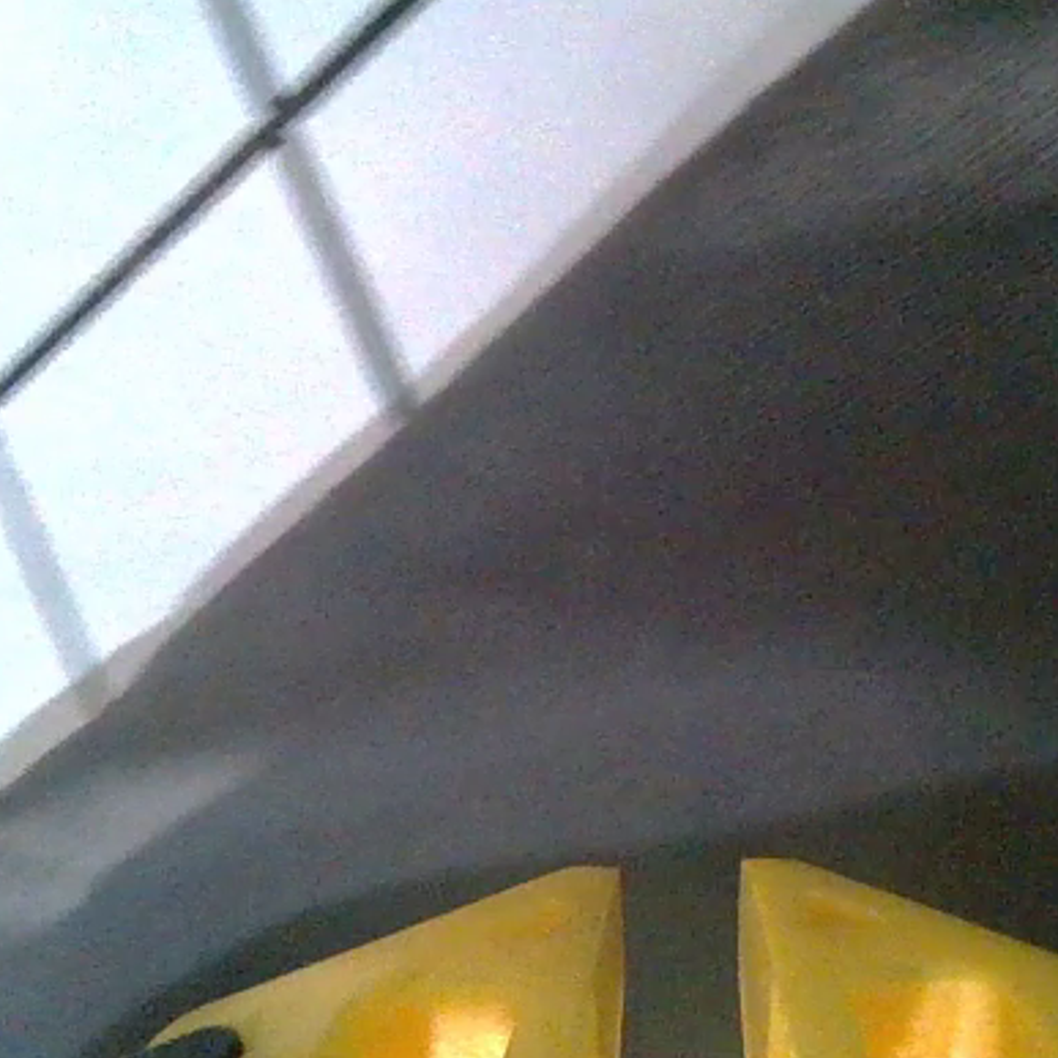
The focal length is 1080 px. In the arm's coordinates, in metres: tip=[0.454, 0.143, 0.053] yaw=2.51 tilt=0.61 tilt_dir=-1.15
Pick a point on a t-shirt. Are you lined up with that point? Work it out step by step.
T-shirt: at (933, 542)
Going straight down, the gripper lands at: (839, 778)
Offset right in the picture: about 0.010 m
Offset up in the picture: about 0.028 m
Picture right, in the arm's axes = (cos(yaw), sin(yaw)) = (cos(2.51), sin(2.51)) = (-0.807, 0.590)
Picture up, in the arm's axes = (-sin(yaw), cos(yaw)) = (-0.590, -0.807)
Move = offset right * picture right + offset up * picture up = 0.010 * (-0.807, 0.590) + 0.028 * (-0.590, -0.807) = (-0.025, -0.017) m
Target = tip + move = (0.454, 0.143) + (-0.025, -0.017) = (0.429, 0.126) m
Distance to move = sqrt((-0.025)^2 + (-0.017)^2) = 0.030 m
Lined up (within 0.02 m)? 0.030 >= 0.02, so no
